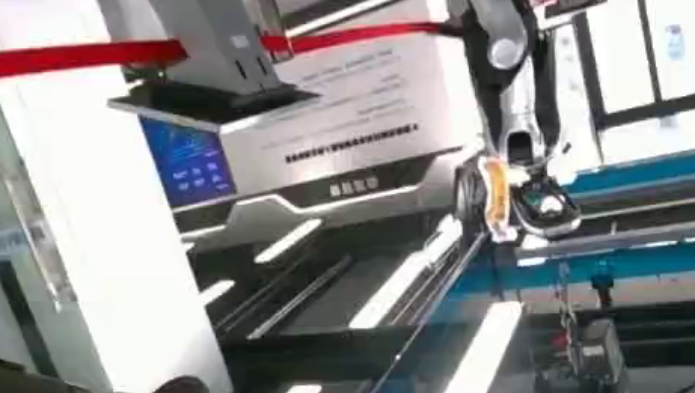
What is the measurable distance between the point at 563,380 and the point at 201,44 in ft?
5.533

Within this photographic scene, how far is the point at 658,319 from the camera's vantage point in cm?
348.9

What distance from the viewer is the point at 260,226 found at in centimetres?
620.8

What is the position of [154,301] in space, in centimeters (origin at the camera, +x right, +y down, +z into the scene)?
(-112.1, 61.0, 366.1)

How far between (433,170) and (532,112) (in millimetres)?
4089

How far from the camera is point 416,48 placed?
18.760ft

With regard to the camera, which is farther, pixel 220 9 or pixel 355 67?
pixel 355 67

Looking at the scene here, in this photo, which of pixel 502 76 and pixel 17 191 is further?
pixel 17 191

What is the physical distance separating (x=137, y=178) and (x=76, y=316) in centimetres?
91.1

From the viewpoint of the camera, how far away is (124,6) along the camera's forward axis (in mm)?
4046

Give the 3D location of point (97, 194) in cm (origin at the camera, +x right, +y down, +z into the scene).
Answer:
(-137.9, -1.1, 349.2)

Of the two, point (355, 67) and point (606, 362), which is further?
point (355, 67)

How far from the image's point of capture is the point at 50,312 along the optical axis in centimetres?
338.1

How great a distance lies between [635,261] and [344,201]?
278.9 centimetres

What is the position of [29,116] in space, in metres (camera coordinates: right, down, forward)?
(-1.624, -0.411, 3.232)

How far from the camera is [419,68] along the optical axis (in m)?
5.755

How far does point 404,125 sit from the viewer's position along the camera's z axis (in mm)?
5896

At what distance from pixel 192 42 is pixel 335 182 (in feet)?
15.247

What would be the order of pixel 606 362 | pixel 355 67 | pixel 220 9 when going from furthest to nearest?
pixel 355 67
pixel 606 362
pixel 220 9

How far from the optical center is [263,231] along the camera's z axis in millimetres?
6223

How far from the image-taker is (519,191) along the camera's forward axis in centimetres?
217.3

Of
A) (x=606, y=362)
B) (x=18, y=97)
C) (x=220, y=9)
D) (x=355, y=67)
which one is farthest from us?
(x=355, y=67)

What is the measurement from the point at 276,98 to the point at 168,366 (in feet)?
8.496
